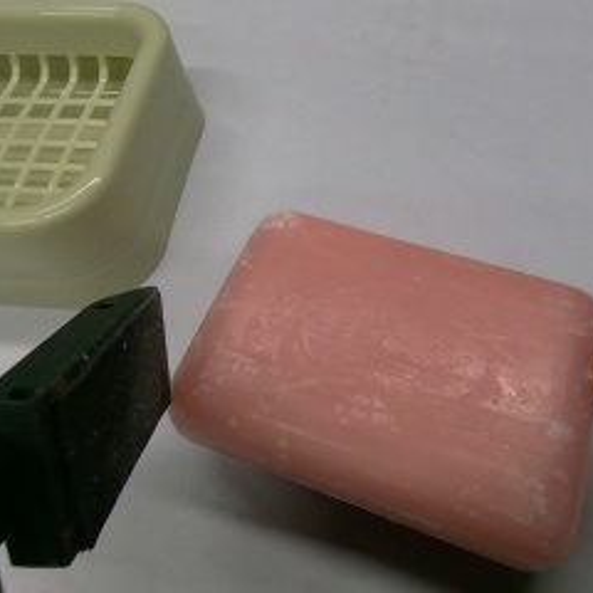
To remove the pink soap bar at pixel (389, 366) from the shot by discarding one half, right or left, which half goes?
Right.
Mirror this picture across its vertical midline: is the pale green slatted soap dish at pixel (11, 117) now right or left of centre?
Right.
